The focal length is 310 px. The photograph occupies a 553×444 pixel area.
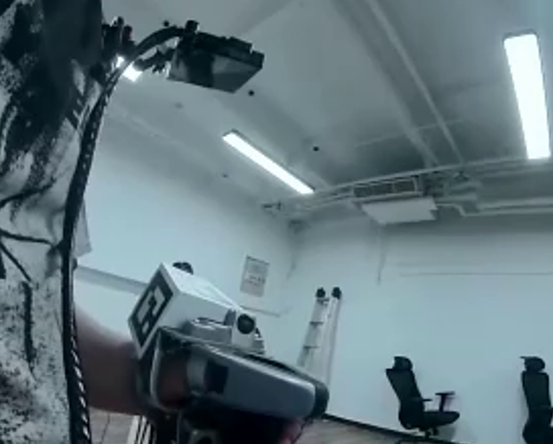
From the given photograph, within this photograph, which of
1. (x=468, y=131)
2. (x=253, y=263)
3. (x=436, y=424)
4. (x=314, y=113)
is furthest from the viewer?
(x=253, y=263)

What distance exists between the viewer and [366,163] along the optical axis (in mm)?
4005

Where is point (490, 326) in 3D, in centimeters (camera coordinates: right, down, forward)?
(236.0, 115.6, 273.0)

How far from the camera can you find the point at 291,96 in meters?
3.695

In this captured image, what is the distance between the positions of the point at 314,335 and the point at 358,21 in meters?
4.143

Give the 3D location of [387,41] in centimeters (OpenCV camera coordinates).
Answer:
(84.9, -168.4, 261.0)

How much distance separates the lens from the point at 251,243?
5430 mm

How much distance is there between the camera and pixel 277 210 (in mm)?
5800

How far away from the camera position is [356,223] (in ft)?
15.765

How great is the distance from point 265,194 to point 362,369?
333.1 centimetres

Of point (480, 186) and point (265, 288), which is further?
point (265, 288)

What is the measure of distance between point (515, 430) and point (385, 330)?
2.169 meters

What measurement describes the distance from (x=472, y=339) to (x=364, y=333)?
1.613m

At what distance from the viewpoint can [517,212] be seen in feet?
9.435

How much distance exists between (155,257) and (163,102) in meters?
1.959

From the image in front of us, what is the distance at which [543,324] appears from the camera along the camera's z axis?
226.0 cm

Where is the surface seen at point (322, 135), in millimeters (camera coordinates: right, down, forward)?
(548, -1139, 4146)

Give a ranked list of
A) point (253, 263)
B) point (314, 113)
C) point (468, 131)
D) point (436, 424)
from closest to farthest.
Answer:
point (436, 424), point (468, 131), point (314, 113), point (253, 263)

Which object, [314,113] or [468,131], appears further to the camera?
[314,113]

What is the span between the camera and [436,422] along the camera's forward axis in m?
2.440

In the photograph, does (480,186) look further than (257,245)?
No

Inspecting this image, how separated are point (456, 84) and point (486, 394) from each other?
11.320 ft

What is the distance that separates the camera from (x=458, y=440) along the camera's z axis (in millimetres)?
2566
